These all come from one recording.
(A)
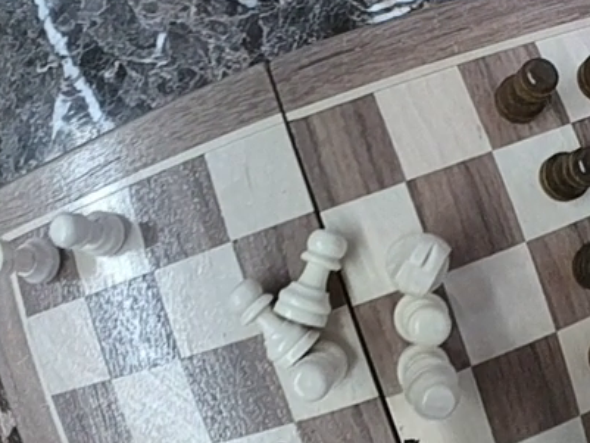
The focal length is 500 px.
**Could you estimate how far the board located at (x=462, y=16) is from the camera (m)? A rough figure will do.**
Roughly 0.15 meters

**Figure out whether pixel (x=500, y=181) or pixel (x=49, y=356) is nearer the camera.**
Pixel (x=500, y=181)

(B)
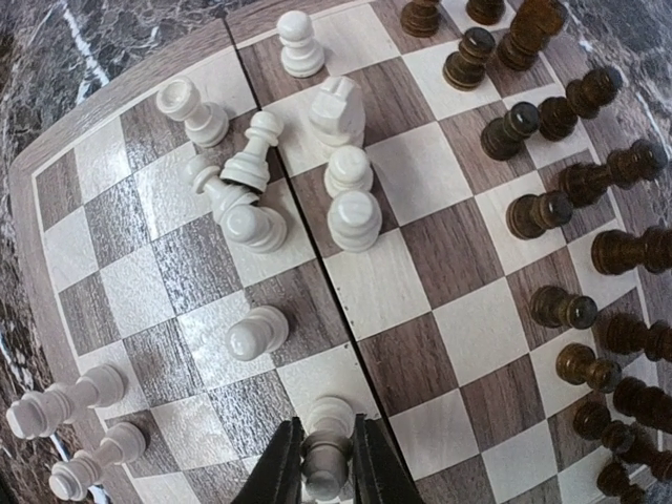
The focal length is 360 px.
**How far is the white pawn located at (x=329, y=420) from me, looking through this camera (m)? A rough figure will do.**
Roughly 0.11 meters

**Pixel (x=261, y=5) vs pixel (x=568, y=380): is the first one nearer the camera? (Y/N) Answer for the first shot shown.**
N

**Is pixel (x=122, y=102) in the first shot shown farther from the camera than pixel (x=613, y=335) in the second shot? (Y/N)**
Y

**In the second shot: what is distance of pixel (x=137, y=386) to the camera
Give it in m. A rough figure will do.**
Roughly 0.13 meters

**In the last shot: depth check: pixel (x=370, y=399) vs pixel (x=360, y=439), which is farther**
Pixel (x=370, y=399)

